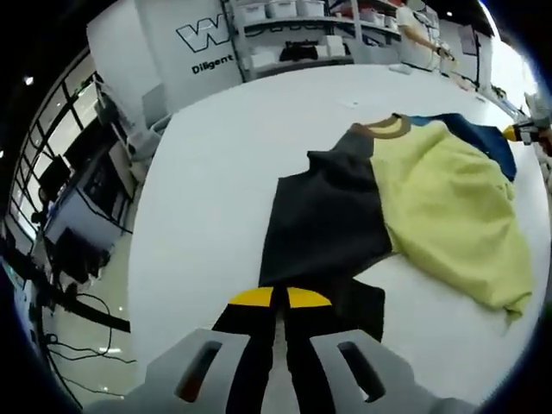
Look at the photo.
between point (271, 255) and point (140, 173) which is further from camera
point (140, 173)

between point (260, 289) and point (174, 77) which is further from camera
point (174, 77)

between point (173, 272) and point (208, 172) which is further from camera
point (208, 172)

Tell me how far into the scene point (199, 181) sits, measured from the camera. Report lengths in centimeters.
25.3 cm

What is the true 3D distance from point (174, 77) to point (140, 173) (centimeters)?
124.9 cm

